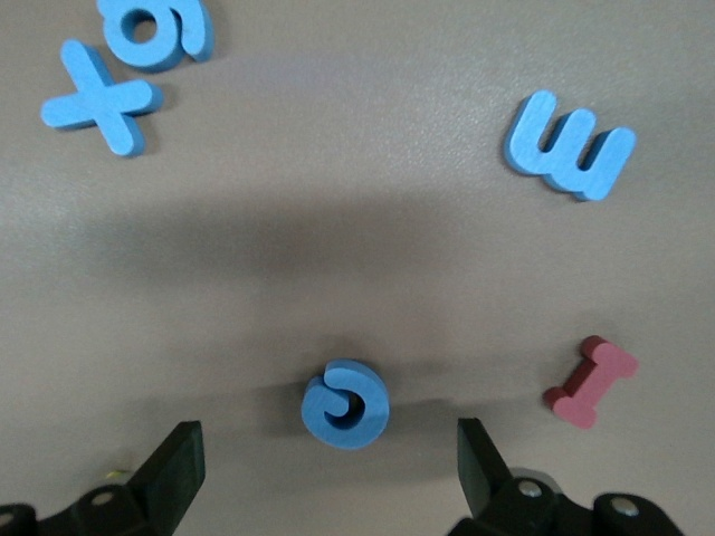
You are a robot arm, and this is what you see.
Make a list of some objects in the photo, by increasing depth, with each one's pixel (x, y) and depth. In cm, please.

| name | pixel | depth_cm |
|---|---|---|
| blue foam number | [609, 152] | 13.7 |
| blue foam number | [182, 26] | 13.9 |
| blue foam number | [101, 102] | 14.2 |
| blue foam number | [348, 408] | 16.0 |

